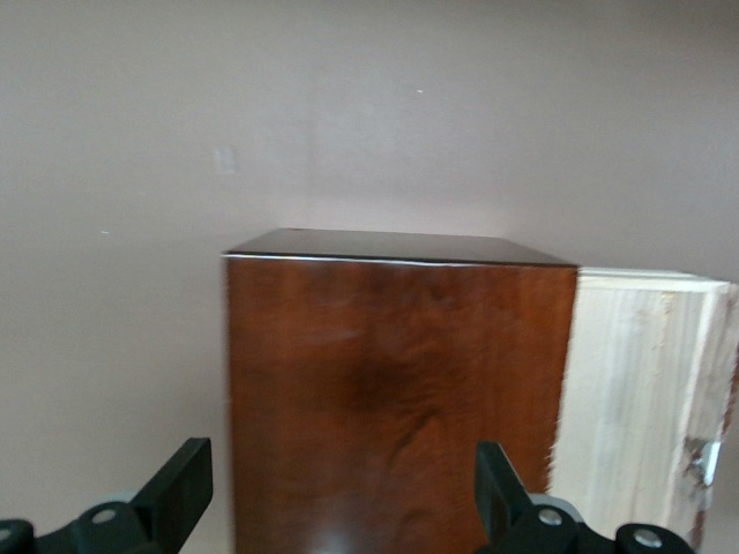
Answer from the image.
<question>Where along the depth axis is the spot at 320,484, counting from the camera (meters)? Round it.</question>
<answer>0.35</answer>
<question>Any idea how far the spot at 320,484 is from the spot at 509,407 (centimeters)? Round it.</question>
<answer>16</answer>
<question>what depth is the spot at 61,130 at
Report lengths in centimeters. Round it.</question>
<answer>49</answer>
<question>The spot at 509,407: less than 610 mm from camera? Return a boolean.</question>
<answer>True</answer>
